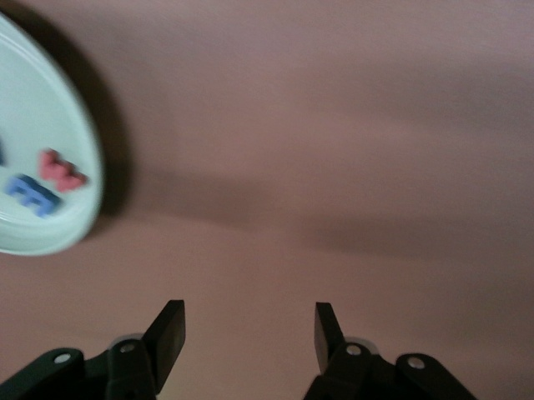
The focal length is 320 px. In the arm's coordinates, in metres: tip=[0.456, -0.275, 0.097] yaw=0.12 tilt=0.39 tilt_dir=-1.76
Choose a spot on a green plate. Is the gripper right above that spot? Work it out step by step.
Green plate: pixel (50, 100)
Spot straight below the gripper: (272, 222)
Offset right in the image ≈ -0.158 m
Offset up in the image ≈ 0.096 m
Image right, in the arm's axes = (cos(yaw), sin(yaw)) = (cos(0.12), sin(0.12)) = (0.993, 0.120)
Image up, in the arm's axes = (-sin(yaw), cos(yaw)) = (-0.120, 0.993)
Move = offset right * image right + offset up * image up = -0.158 * (0.993, 0.120) + 0.096 * (-0.120, 0.993) = (-0.168, 0.076) m
New position = tip + move = (0.456, -0.275) + (-0.168, 0.076) = (0.288, -0.199) m
Distance to move = sqrt((-0.168)^2 + 0.076^2) = 0.184 m
Lined up (within 0.02 m)? 0.184 >= 0.02, so no
